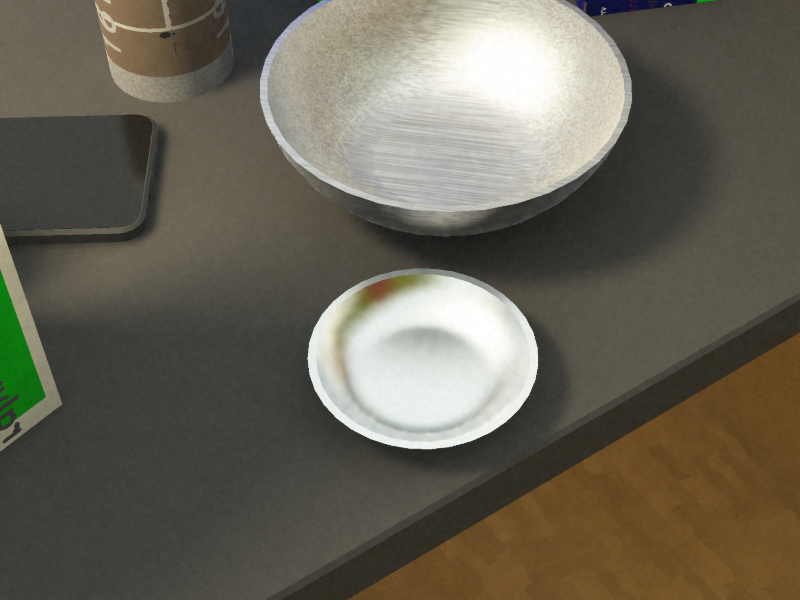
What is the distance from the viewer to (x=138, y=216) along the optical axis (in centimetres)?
53.8

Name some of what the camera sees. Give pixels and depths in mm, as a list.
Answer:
- bowl [445, 108]: 587 mm

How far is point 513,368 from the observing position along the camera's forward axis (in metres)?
0.483

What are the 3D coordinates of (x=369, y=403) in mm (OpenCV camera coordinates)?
(-11, 38, 479)

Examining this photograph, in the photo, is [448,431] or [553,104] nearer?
[448,431]

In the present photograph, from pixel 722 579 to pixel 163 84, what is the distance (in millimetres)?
783

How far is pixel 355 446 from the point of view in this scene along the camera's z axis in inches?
18.57

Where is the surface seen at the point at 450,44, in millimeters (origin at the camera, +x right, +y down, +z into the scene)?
(23, -117, 593)

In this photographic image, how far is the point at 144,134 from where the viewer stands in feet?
1.875

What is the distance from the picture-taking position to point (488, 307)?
49.9 cm

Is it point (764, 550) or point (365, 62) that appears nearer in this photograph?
point (365, 62)

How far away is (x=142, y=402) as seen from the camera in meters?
0.485

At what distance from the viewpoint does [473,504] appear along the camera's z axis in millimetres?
470

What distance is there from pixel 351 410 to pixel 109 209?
14.7 centimetres

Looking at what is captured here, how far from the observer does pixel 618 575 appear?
1.169 metres

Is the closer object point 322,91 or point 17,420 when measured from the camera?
point 17,420

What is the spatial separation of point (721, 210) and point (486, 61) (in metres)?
0.127

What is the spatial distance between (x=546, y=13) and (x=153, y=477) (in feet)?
0.881
